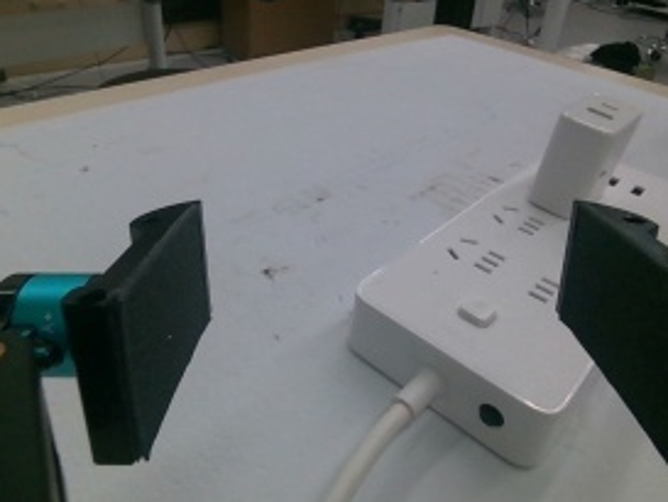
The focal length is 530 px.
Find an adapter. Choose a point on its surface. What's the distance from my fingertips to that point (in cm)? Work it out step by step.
Where the fingertips would meet: pixel (383, 265), depth ~ 11.4 cm
Adapter: pixel (586, 150), depth ~ 25.0 cm
Forward = object depth - fingertip depth = 25.0 - 11.4 = 13.6 cm
Right of the fingertips ~ 10.7 cm
Down from the fingertips ~ -4.5 cm
Total distance = sqrt(forward**2 + right**2 + down**2) = sqrt(13.6**2 + 10.7**2 + (-4.5)**2) = 17.9 cm
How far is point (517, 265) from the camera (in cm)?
23.2
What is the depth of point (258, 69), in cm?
52.6
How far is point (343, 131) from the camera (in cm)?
41.2
